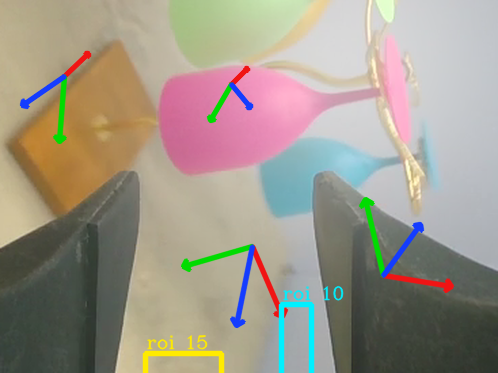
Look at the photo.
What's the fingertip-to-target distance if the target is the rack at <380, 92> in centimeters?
About 22.2cm.
